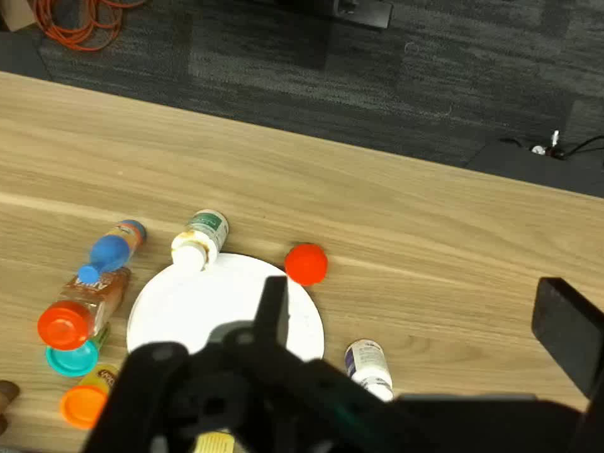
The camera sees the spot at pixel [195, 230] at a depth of 0.43 meters.
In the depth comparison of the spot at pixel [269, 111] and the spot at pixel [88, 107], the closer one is the spot at pixel [88, 107].
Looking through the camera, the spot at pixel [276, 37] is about 1.31 meters away.
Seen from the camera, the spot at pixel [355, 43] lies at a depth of 1.31 meters.
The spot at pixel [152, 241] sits 0.51 meters from the camera.
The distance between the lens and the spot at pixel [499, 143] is 1.38 meters.
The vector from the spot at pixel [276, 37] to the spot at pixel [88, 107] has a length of 0.95 meters.
